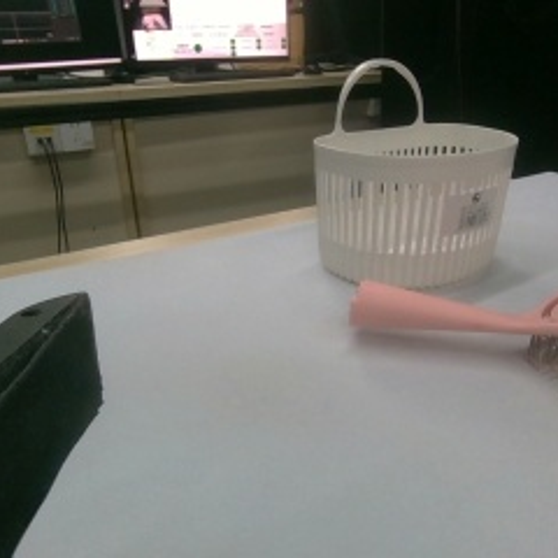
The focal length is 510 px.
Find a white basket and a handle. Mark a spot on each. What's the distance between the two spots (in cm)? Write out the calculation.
White basket: pixel (412, 180), depth ≈ 33.0 cm
Handle: pixel (380, 63), depth ≈ 40.2 cm
Difference across the image ≈ 10.7 cm
Depth difference = 40.2 - 33.0 = 7.2 cm
Distance = √(difference across the image² + depth difference²) = √(10.7² + 7.2²) = 12.9 cm
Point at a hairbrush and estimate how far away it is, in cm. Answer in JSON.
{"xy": [391, 308], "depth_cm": 30.2}
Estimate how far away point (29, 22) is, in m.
1.519
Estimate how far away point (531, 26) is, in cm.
122.0
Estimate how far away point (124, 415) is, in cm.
25.7
